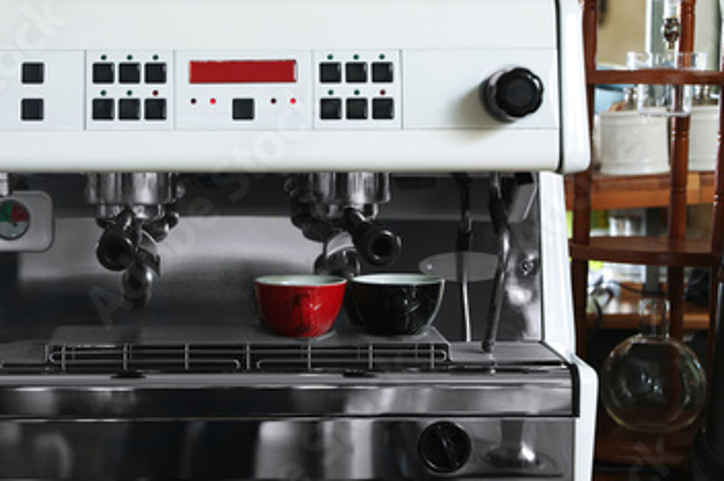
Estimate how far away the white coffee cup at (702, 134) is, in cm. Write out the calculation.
Opposite edges: (704, 104), (703, 171)
Physical span ≈ 10.8 cm
Span in the image = √((704 − 703)² + (171 − 104)²) = 67 px
Focal length ≈ 1240 px
Distance from the camera = focal length × physical span ÷ span in the image = 1240 × 10.8 ÷ 67 = 199.9 cm
